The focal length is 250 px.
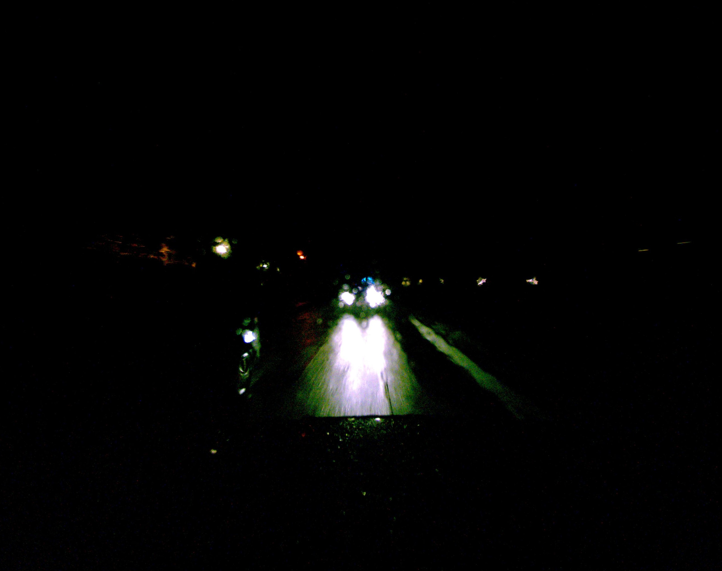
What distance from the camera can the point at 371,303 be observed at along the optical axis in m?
14.9

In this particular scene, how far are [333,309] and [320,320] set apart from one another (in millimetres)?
5250

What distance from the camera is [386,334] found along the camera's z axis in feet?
27.3

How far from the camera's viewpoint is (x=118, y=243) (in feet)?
51.8

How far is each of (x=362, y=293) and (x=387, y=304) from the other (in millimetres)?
5858

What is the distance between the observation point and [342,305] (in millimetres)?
20343

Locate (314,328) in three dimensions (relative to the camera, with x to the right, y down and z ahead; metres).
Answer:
(-1.90, 1.60, 10.13)

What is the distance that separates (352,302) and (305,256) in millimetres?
16519

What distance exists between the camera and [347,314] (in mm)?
14535

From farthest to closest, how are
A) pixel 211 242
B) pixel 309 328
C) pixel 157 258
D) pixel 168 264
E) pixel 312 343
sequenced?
pixel 211 242, pixel 168 264, pixel 157 258, pixel 309 328, pixel 312 343

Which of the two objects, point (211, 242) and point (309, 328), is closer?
point (309, 328)

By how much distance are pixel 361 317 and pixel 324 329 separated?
11.1 ft

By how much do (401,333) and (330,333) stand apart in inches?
96.9

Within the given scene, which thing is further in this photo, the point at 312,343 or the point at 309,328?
the point at 309,328

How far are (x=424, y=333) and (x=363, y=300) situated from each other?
24.3 ft

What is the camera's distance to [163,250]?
20.8 m

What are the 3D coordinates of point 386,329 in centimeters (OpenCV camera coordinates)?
(88, 150, 931)

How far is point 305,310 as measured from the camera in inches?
679

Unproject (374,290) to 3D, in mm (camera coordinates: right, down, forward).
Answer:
(696, 132, 14924)

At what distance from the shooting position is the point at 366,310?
45.9 feet

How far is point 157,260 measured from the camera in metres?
20.5

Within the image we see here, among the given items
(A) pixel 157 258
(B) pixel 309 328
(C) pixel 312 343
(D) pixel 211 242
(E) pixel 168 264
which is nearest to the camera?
(C) pixel 312 343
